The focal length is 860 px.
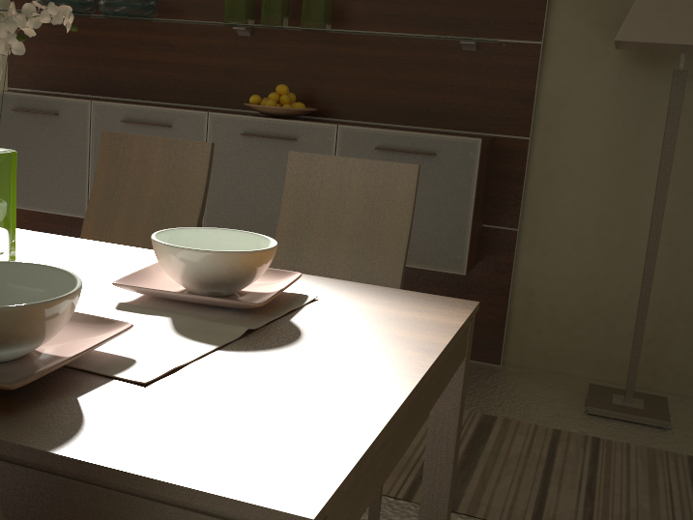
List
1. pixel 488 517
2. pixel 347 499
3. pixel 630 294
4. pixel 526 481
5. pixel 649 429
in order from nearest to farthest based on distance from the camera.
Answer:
1. pixel 347 499
2. pixel 488 517
3. pixel 526 481
4. pixel 649 429
5. pixel 630 294

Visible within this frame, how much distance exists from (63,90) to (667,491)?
3411 millimetres

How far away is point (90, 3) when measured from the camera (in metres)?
4.11

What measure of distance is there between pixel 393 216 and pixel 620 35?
4.66 ft

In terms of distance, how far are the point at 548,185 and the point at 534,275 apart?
0.41m

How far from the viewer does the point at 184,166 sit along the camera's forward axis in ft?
7.77

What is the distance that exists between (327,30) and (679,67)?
143cm

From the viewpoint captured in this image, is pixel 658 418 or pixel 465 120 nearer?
pixel 658 418

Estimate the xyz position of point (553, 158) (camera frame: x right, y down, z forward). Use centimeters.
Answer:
(90, -44, 378)

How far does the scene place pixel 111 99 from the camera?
171 inches

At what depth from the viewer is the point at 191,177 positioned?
236 centimetres

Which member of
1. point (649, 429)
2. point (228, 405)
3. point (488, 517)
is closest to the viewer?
point (228, 405)

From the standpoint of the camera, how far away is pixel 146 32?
13.9 ft

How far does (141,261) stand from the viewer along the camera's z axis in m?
1.85

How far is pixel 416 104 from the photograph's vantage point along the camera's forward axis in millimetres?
3884

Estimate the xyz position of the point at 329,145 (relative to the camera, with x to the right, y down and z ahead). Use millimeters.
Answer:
(-75, -492, 3679)

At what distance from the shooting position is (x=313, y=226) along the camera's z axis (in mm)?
2253

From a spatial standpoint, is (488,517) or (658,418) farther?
(658,418)

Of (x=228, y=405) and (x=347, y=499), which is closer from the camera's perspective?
(x=347, y=499)

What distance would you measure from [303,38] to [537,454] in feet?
7.08

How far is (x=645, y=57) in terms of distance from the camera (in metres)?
3.60

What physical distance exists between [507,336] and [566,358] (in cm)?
27

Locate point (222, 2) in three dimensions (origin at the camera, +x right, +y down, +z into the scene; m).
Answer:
(-0.59, -1.24, 4.08)
